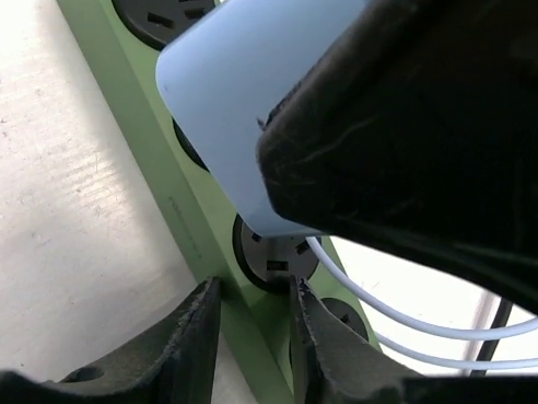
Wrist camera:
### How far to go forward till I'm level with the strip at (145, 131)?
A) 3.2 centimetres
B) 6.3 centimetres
A)

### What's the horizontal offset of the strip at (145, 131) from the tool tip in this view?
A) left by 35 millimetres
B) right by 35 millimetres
A)

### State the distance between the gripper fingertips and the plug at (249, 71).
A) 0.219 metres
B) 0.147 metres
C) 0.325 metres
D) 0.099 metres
D)

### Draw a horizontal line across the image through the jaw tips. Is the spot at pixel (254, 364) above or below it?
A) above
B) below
B)

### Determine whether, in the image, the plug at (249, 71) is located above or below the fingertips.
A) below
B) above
B)

